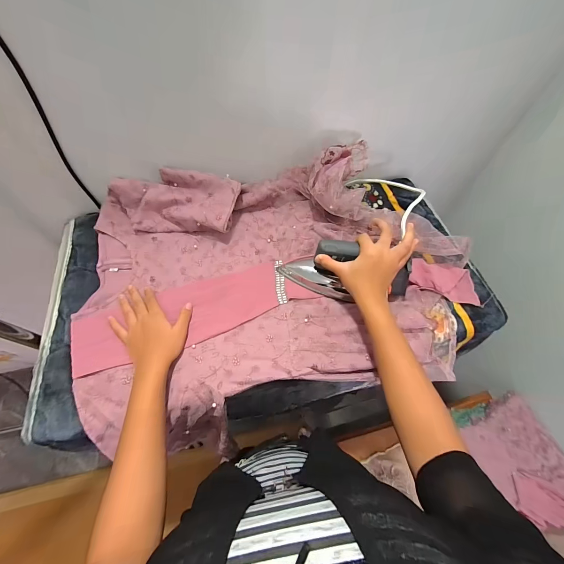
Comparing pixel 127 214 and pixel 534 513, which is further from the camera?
pixel 534 513

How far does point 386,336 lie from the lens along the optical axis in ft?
1.232

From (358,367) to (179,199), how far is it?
1.449 ft

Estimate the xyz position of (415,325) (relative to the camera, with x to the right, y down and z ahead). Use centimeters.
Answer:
(22.3, 7.2, 44.6)

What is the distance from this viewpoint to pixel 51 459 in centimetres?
114.6

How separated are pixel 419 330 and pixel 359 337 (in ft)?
0.393

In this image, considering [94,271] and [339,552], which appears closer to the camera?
[339,552]

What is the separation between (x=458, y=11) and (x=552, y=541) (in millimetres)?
1384

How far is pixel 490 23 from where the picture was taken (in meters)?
0.592

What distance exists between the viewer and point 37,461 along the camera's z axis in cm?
112.4

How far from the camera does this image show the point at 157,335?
0.426 m

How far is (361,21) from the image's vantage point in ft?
2.469

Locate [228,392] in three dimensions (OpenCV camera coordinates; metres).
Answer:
(-0.077, 0.161, 0.408)

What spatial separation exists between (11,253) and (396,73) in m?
1.048

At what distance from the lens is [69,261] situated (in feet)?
1.701

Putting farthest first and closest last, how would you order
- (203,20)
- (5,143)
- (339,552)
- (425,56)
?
1. (425,56)
2. (5,143)
3. (203,20)
4. (339,552)

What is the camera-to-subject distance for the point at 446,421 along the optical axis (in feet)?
1.073

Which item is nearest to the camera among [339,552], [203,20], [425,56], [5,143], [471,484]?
[339,552]

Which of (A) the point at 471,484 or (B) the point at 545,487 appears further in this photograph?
(B) the point at 545,487

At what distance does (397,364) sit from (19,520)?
1529 millimetres

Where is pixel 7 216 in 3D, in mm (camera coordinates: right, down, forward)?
(-510, -123, 518)

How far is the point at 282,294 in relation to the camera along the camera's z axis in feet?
1.595

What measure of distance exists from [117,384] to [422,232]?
581 millimetres
